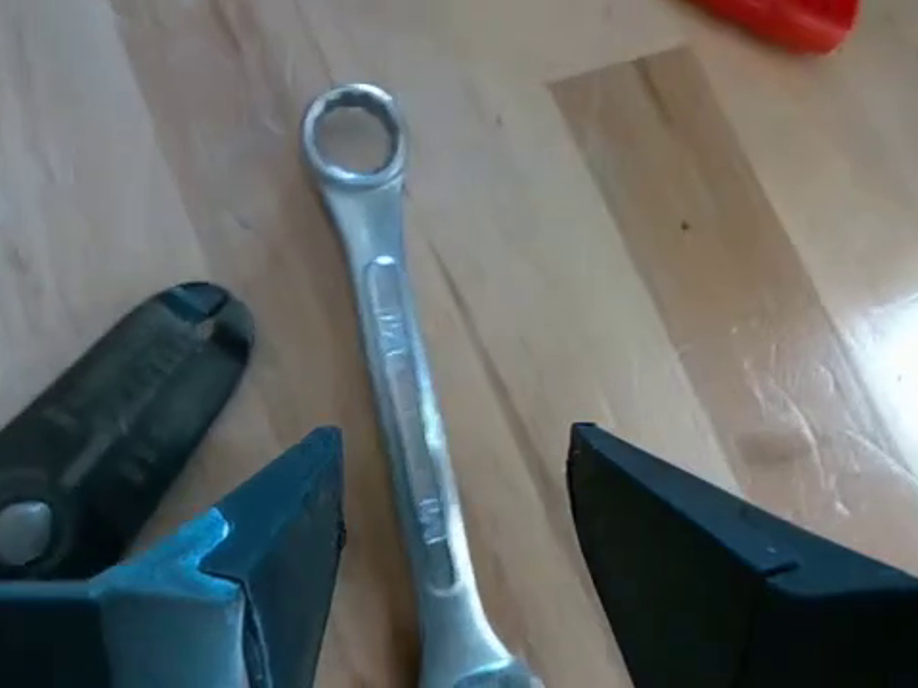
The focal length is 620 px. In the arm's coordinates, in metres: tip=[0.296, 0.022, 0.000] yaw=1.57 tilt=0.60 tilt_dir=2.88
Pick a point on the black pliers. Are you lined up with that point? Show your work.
Black pliers: at (67, 469)
Where the gripper would land if lowered straight down: (451, 454)
Error right in the picture ≈ -0.065 m
Error up in the picture ≈ -0.004 m
Picture right, in the arm's axes = (cos(yaw), sin(yaw)) = (cos(1.57), sin(1.57)) = (0.001, 1.000)
Picture up, in the arm's axes = (-sin(yaw), cos(yaw)) = (-1.000, 0.001)
Move = error right · picture right + error up · picture up = -0.065 · (0.001, 1.000) + (-0.004) · (-1.000, 0.001) = (0.004, -0.065) m
Target = tip + move = (0.296, 0.022) + (0.004, -0.065) = (0.300, -0.043) m
Length of the move = √(0.004² + (-0.065)²) = 0.065 m
Lined up (within 0.02 m)? 0.065 ≥ 0.02, so no
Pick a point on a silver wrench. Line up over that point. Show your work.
Silver wrench: at (391, 327)
Where the gripper would land if lowered straight down: (451, 454)
Error right in the picture ≈ -0.011 m
Error up in the picture ≈ 0.024 m
Picture right, in the arm's axes = (cos(yaw), sin(yaw)) = (cos(1.57), sin(1.57)) = (0.001, 1.000)
Picture up, in the arm's axes = (-sin(yaw), cos(yaw)) = (-1.000, 0.001)
Move = error right · picture right + error up · picture up = -0.011 · (0.001, 1.000) + 0.024 · (-1.000, 0.001) = (-0.024, -0.011) m
Target = tip + move = (0.296, 0.022) + (-0.024, -0.011) = (0.272, 0.011) m
Length of the move = √((-0.024)² + (-0.011)²) = 0.026 m
Lined up before the move (within 0.02 m)? 0.026 ≥ 0.02, so no
